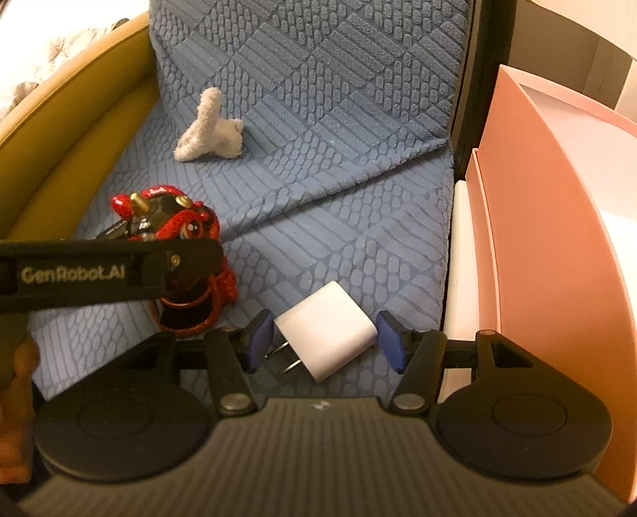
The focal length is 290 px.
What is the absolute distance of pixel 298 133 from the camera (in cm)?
29.7

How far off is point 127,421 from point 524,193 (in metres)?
0.19

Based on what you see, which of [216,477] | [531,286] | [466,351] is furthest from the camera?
[531,286]

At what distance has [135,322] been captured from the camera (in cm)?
18.2

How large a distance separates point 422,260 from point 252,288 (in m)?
0.12

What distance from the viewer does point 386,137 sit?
0.917 feet

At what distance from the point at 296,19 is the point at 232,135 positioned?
0.14m

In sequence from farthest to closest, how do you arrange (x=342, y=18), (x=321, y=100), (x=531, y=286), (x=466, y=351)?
(x=321, y=100)
(x=342, y=18)
(x=531, y=286)
(x=466, y=351)

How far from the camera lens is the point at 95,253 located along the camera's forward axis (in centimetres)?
7.1

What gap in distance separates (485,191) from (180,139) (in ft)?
1.06

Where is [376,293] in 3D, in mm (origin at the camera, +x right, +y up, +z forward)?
(36, -32, 194)

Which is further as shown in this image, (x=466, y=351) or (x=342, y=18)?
(x=342, y=18)

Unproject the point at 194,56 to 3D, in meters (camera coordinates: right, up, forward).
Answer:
(-0.150, 0.222, 0.262)

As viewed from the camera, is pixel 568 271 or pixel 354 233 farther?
pixel 354 233

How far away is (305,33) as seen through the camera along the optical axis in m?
0.23

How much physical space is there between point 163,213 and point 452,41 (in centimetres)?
26.8

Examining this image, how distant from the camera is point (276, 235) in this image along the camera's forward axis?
229 mm

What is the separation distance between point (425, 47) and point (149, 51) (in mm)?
325

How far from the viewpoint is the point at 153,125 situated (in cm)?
30.4

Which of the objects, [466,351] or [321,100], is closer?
[466,351]

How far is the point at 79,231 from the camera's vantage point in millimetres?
245

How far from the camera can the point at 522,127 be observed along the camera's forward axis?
13.7 centimetres

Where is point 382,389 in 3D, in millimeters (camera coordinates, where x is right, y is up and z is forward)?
(34, -83, 151)
